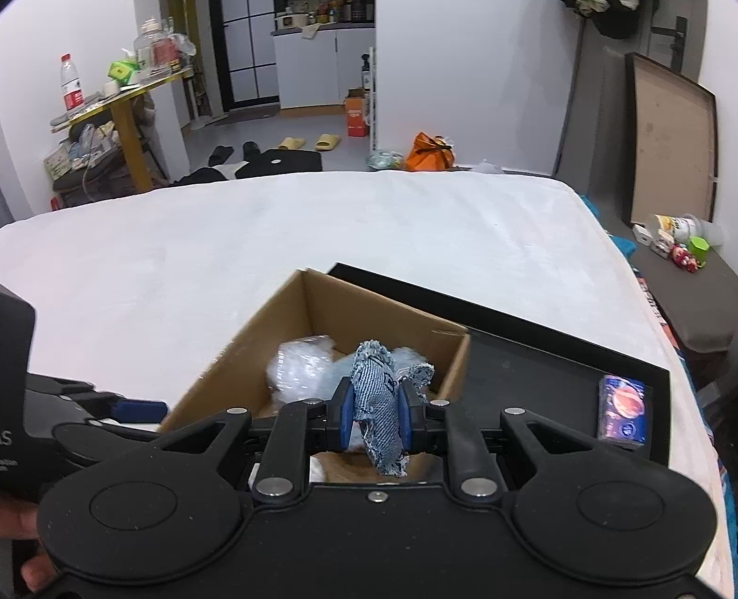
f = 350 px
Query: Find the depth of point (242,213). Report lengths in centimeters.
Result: 56.1 centimeters
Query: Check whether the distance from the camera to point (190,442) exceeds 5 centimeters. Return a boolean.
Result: true
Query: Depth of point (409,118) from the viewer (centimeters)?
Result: 137.6 centimeters
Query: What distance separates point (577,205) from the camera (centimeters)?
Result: 54.5 centimeters
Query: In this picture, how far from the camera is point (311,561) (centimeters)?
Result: 3.9 centimeters
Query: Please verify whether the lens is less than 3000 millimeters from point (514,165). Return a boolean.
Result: true
